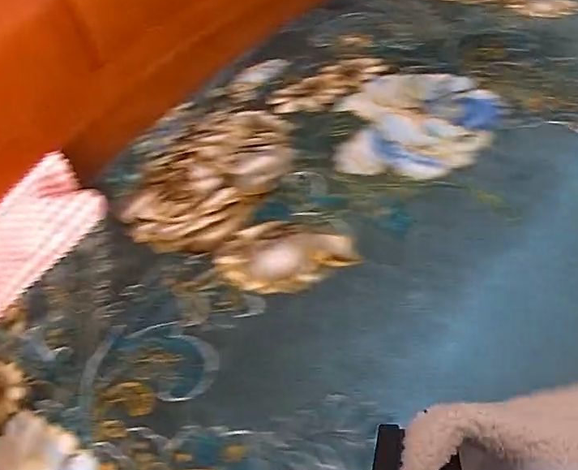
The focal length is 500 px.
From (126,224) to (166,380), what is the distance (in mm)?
209

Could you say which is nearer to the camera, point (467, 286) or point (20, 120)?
point (467, 286)

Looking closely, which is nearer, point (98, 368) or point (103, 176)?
point (98, 368)

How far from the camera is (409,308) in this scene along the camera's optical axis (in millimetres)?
347

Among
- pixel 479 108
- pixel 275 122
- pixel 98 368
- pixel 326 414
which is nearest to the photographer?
pixel 326 414

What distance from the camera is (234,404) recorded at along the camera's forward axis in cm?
34.1

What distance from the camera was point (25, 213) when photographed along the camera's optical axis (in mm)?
562

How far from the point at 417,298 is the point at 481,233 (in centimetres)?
7.8

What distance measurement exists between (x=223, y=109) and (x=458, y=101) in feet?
0.948

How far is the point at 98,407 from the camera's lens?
14.79 inches

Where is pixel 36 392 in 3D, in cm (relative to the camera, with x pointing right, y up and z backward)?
(-24.2, -13.2, -40.7)

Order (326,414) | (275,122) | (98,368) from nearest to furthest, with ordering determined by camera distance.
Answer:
(326,414) < (98,368) < (275,122)

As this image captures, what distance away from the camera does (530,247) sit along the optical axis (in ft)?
1.142

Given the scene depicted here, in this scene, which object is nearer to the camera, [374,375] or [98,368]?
[374,375]

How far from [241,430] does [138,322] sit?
0.153 metres

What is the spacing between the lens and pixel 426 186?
16.68 inches

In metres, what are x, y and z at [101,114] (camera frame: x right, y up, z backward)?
(-0.274, 0.176, -0.670)

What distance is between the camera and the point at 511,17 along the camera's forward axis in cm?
58.7

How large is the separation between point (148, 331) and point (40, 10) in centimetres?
45.6

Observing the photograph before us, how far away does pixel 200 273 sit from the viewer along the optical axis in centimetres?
44.1

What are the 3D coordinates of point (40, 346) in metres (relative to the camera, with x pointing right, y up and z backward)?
(-0.250, -0.097, -0.442)

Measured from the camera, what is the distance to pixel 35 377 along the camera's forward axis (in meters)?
0.419

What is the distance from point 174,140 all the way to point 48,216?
180mm
